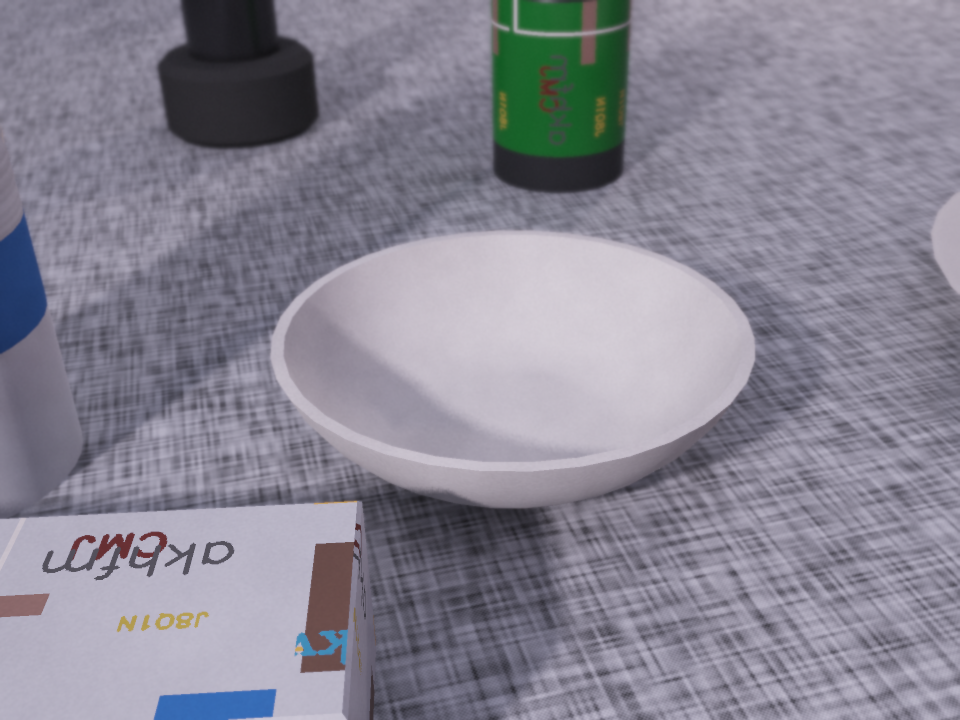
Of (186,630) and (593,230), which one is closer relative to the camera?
(186,630)

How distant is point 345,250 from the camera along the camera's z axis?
1.206ft

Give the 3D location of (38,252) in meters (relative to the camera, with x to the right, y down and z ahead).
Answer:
(-0.157, -0.038, 0.371)

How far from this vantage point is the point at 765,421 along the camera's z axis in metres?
0.272

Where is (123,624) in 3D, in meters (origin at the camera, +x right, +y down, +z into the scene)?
(-0.055, 0.041, 0.162)

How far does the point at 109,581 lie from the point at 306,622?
0.115ft

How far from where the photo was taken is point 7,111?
515 millimetres

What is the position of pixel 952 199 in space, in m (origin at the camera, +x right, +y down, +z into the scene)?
(0.153, -0.052, 0.338)

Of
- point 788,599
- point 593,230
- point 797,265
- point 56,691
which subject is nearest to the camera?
point 56,691

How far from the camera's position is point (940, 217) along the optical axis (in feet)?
1.069

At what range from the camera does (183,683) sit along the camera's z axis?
15.2 cm

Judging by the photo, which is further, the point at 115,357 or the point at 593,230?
the point at 593,230

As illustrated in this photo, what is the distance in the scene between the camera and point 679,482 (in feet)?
0.823

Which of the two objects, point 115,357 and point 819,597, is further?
point 115,357

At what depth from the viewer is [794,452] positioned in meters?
0.260

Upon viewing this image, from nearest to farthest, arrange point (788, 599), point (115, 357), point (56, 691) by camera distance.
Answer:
point (56, 691)
point (788, 599)
point (115, 357)

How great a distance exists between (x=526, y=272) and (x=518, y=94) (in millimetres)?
120

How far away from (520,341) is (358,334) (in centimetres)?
4.7

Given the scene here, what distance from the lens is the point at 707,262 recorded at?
0.354 meters

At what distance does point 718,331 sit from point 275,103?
264 mm

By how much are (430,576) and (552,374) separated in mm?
81

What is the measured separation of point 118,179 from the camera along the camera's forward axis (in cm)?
43.2

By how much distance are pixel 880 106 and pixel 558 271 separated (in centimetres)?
27.3
